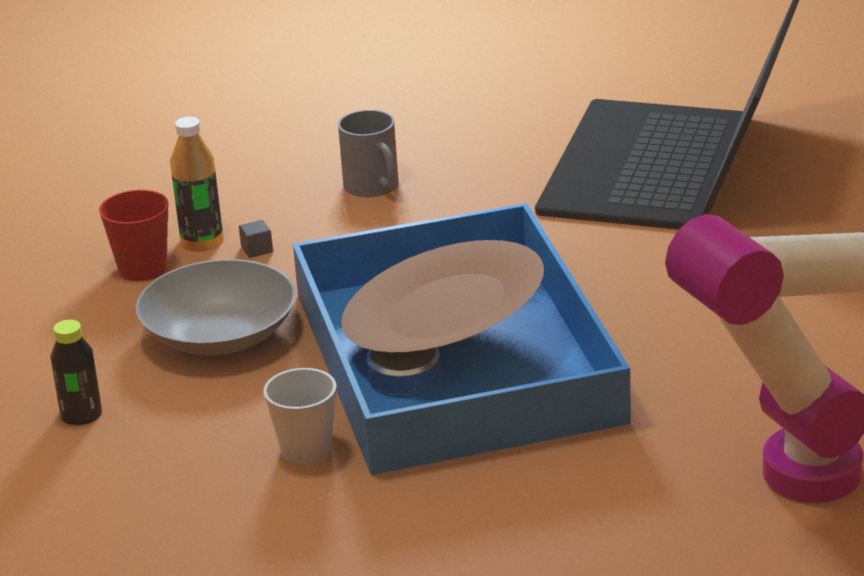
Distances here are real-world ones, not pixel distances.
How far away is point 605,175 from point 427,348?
56.0 cm

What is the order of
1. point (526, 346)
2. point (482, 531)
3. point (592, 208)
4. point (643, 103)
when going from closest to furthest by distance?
1. point (482, 531)
2. point (526, 346)
3. point (592, 208)
4. point (643, 103)

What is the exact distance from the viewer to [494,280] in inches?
104.20

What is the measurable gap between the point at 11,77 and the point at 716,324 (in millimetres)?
1258

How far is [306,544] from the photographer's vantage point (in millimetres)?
2336

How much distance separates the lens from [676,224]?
285.5 cm

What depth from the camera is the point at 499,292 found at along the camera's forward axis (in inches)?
102.97

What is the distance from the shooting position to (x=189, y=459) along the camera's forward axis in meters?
2.482

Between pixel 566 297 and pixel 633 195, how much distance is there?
316 mm

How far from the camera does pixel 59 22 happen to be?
11.587ft

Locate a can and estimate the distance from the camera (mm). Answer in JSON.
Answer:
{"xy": [403, 371], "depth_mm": 2543}

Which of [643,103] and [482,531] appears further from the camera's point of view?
[643,103]

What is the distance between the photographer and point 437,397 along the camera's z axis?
2.555m

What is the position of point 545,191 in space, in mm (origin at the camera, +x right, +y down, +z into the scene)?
(151, -128, 2943)

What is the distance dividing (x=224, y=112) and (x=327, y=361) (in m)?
0.720

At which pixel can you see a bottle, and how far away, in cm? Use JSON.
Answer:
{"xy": [195, 189], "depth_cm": 283.3}

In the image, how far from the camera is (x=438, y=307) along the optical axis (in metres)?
2.628

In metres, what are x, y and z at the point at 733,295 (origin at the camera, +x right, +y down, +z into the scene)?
(0.291, 0.007, 2.150)

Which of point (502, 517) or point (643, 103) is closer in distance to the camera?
point (502, 517)
